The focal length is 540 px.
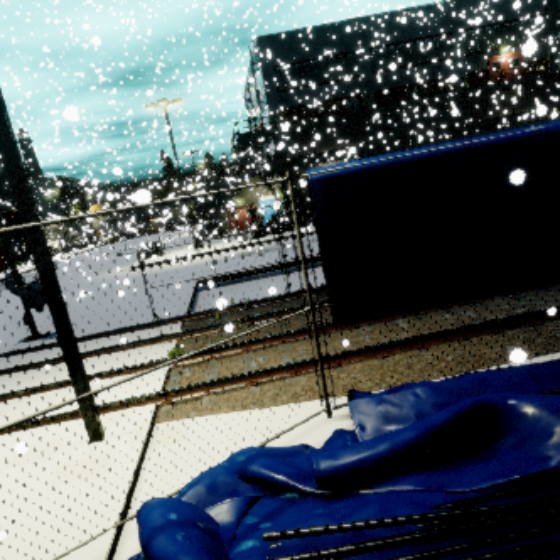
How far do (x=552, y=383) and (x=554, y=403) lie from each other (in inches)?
63.5

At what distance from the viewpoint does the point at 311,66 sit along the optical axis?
1874 inches

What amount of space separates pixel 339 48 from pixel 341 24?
1.72 meters

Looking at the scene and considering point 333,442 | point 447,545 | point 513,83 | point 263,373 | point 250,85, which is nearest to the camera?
point 447,545

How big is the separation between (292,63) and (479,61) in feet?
51.8

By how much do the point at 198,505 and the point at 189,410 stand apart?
3075mm

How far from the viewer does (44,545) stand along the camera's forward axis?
4.94 meters

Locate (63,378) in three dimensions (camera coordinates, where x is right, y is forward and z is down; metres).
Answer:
(-4.63, 11.16, 2.14)

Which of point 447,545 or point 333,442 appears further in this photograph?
point 333,442

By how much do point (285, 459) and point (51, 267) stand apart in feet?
12.9

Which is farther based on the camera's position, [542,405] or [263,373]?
[263,373]

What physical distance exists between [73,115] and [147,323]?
10.4 m

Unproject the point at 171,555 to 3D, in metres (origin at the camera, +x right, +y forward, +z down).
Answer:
(-0.85, 3.89, 2.14)

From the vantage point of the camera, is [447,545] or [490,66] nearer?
[447,545]

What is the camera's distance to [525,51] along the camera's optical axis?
710 cm

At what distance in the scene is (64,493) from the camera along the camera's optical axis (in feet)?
19.6

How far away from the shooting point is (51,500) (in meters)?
5.85

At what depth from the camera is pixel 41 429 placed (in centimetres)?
828

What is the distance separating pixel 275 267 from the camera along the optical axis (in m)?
23.4

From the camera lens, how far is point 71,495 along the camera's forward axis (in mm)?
5891

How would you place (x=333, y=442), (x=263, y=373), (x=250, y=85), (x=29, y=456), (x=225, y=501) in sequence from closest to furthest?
(x=225, y=501), (x=333, y=442), (x=29, y=456), (x=263, y=373), (x=250, y=85)

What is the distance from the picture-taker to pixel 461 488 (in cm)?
474

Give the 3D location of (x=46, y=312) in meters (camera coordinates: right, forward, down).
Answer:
(-10.57, 24.06, 1.59)
